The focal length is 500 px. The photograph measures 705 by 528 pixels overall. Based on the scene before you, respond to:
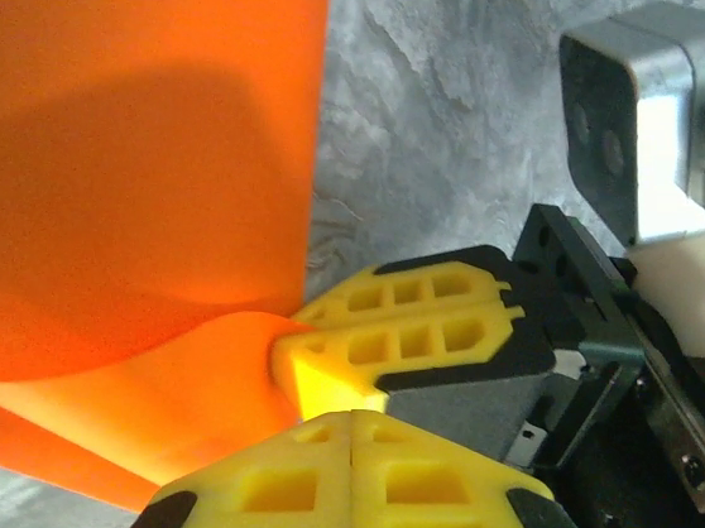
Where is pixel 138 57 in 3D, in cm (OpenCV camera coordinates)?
(-4.2, -4.1, 9.5)

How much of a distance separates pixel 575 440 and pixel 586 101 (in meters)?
0.08

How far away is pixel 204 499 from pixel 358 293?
0.09m

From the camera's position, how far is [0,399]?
88mm

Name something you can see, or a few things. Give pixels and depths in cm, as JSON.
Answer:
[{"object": "sheet", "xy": [119, 138], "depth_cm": 9.6}]

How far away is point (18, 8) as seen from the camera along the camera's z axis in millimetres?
78

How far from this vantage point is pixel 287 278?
140 mm

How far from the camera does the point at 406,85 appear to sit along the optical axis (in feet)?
0.55

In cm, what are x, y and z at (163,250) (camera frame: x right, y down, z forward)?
(-4.2, -0.3, 10.8)

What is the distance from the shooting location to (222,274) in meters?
0.12

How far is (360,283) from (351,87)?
0.06 m

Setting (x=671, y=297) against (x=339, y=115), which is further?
(x=339, y=115)

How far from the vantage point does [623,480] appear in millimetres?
114

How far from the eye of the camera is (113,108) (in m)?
0.09

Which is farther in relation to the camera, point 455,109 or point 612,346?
point 455,109

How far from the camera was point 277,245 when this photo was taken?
13.5cm

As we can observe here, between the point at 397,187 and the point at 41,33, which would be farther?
the point at 397,187
